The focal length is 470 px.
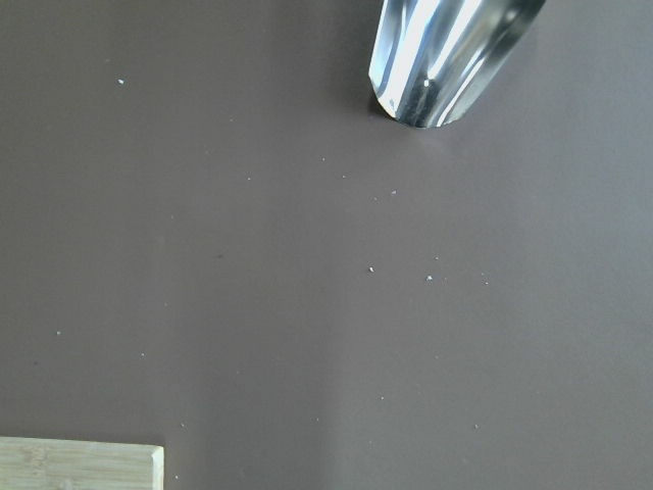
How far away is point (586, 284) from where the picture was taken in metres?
0.32

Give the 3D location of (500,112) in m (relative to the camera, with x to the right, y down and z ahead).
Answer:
(0.118, -0.089, 0.321)

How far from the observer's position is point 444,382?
0.32 metres

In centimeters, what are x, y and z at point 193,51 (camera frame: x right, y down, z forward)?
(-9.7, -13.8, 33.9)

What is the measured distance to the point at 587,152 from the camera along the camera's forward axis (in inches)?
12.45

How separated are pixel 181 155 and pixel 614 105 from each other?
300 millimetres

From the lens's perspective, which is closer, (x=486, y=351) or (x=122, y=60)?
(x=486, y=351)

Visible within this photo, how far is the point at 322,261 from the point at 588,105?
208mm

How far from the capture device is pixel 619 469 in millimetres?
312

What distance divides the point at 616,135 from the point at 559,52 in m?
0.07

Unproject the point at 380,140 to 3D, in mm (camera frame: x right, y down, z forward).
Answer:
(36, -72, 328)

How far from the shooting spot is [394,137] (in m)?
0.33

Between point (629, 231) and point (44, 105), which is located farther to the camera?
point (44, 105)

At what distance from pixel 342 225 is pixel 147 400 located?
18.8cm

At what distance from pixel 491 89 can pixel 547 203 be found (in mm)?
87

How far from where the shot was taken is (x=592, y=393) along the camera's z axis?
0.31 m

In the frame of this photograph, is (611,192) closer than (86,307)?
Yes

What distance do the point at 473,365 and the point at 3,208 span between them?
1.174 ft

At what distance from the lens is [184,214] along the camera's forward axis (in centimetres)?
33.8

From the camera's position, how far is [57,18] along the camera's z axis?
0.35m

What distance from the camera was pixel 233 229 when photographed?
0.34 metres
